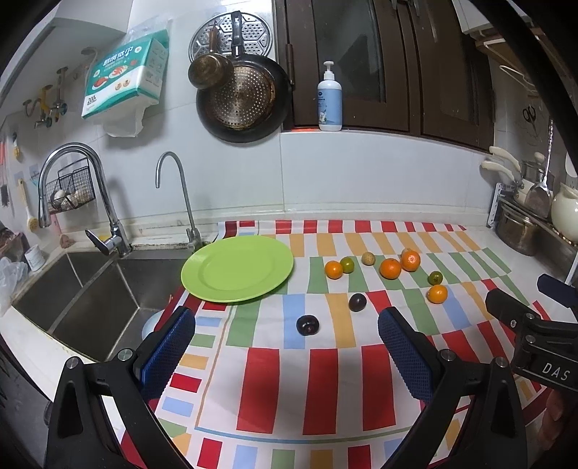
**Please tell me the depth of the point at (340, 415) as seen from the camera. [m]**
0.180 metres.

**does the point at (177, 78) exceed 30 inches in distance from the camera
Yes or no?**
No.

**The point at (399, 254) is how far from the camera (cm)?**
44.5 centimetres.

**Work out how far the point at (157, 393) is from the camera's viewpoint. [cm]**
6.0 centimetres.

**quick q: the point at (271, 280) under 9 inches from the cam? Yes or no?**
No.

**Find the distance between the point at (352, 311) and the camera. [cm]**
31.7 centimetres.

